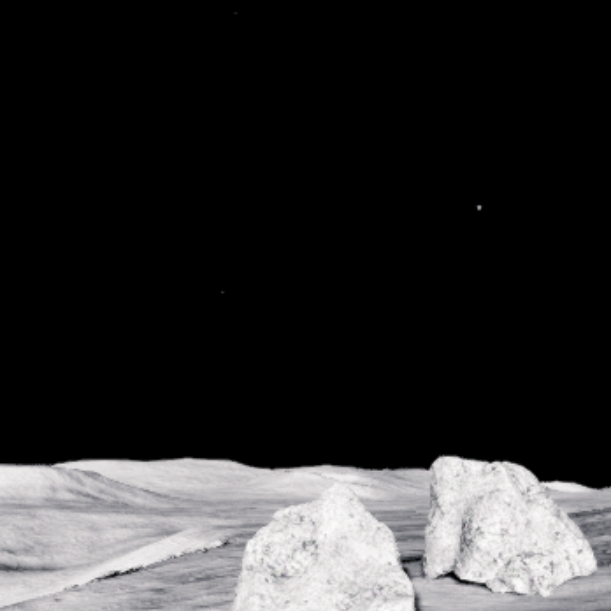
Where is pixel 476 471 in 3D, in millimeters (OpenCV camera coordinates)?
(8442, 8765, 27615)

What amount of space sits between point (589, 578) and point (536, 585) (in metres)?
3.55

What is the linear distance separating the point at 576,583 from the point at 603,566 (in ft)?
12.9

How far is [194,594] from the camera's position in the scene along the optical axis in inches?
1334

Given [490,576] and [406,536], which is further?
[406,536]

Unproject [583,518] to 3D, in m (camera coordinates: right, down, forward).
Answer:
(27.73, 22.40, 55.60)

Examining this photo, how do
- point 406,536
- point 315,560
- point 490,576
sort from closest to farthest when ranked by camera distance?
point 315,560, point 490,576, point 406,536

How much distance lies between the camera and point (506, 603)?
868 inches

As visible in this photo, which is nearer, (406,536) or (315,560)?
(315,560)

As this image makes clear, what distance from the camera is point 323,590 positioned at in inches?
655

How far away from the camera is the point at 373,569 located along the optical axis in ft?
59.0

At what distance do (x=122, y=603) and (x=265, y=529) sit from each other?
73.2 feet

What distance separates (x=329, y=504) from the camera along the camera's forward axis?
2002cm

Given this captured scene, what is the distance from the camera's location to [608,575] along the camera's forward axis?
23.9m

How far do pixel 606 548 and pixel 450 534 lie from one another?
12571 mm

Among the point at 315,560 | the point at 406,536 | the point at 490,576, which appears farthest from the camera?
the point at 406,536

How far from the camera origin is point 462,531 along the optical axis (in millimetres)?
25622

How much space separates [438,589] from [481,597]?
110 inches

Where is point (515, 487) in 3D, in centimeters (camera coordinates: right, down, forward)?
(959, 884, 2557)

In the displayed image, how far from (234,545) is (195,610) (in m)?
35.9

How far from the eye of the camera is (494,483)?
2600 cm

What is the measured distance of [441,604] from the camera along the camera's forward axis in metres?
22.8
